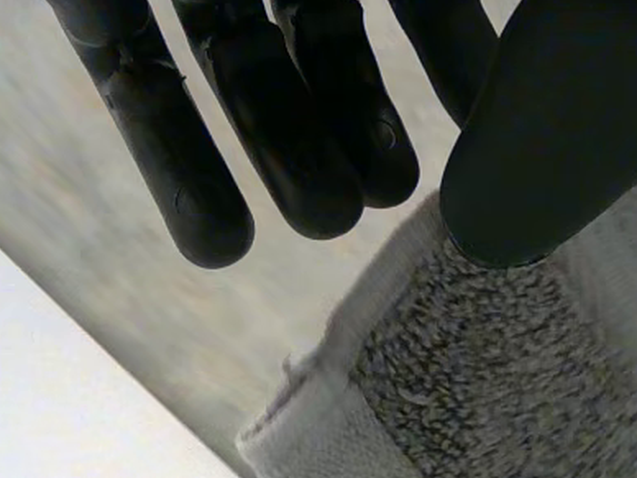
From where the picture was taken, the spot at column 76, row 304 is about 69.7 cm away.
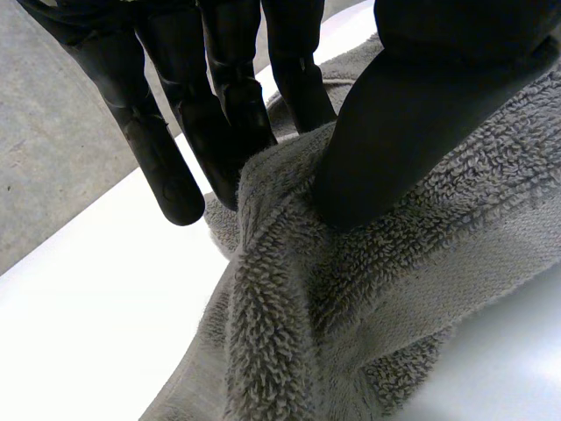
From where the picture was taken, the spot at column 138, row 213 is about 46.0 cm away.
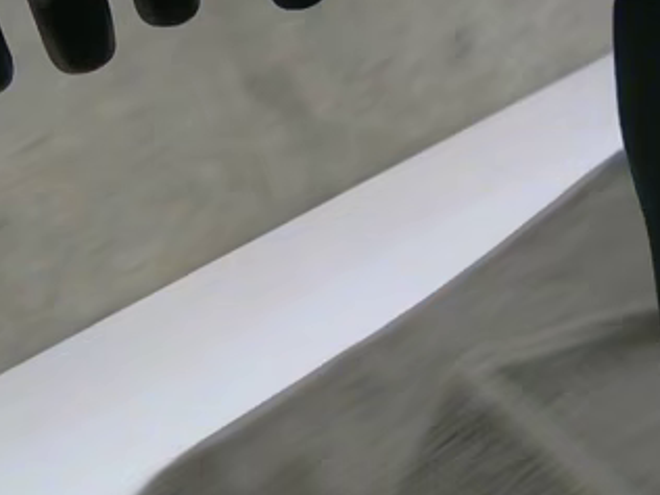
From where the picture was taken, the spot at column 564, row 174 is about 56.9 cm away.
